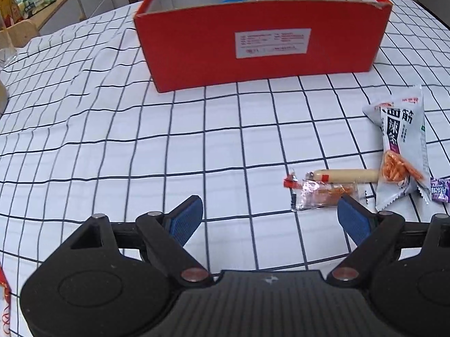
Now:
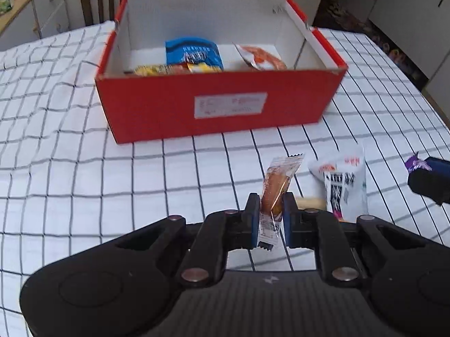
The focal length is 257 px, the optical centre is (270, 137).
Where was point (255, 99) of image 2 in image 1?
[299, 36]
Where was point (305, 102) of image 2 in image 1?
[352, 42]
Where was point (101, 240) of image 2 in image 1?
[129, 181]
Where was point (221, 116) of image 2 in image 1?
[264, 56]
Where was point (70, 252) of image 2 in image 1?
[95, 195]
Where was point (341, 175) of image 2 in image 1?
[399, 111]
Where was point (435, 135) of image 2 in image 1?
out of view
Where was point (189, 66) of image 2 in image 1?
hidden
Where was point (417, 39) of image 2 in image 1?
out of view
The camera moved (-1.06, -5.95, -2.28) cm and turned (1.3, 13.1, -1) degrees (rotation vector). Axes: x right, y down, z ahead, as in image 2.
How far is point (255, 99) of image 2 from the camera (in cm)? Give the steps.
Same point in image 1: (299, 36)
Lens distortion: too large to triangulate
Depth by eye ≈ 28.3 cm
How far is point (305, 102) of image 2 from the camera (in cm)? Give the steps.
Same point in image 1: (352, 42)
Lens distortion: too large to triangulate
Depth by eye ≈ 31.5 cm
